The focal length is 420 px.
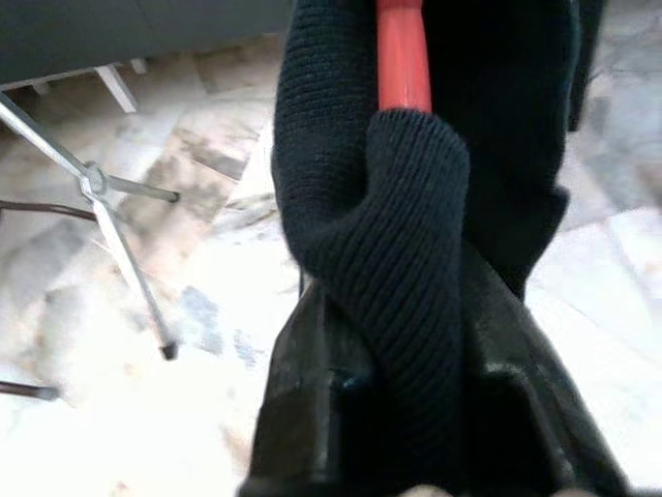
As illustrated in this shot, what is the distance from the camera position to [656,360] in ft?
2.36

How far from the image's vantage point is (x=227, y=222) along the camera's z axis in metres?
1.06

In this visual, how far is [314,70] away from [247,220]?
1.01 metres

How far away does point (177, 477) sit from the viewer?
73.9 cm

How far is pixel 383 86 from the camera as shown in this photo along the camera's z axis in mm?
73

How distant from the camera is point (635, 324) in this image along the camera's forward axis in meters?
0.76

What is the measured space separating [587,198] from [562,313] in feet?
0.99

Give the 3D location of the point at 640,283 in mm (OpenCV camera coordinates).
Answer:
(602, 79, 805)

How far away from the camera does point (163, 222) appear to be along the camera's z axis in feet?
3.62

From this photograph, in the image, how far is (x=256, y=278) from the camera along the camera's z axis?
0.95 meters

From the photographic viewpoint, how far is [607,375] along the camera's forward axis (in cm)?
71.7

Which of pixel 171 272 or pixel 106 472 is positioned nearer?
pixel 106 472

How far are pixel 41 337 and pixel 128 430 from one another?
348 mm

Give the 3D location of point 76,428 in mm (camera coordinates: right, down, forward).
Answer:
(-508, 369, 823)

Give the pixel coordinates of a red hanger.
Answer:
(402, 51)

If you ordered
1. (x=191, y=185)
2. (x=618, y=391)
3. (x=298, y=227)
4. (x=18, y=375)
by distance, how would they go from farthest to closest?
(x=191, y=185) > (x=18, y=375) > (x=618, y=391) > (x=298, y=227)

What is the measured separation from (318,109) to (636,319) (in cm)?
91.1

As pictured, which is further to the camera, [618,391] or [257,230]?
[257,230]
